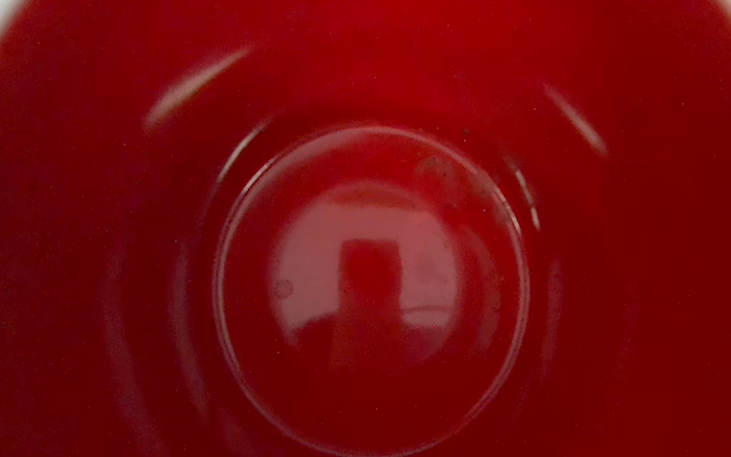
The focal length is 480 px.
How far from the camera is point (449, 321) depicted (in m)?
0.11

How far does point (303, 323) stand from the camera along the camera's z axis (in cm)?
11.4

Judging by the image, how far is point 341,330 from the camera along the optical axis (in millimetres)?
114

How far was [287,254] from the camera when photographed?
11.5 cm

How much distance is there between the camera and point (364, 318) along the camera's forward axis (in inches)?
4.48
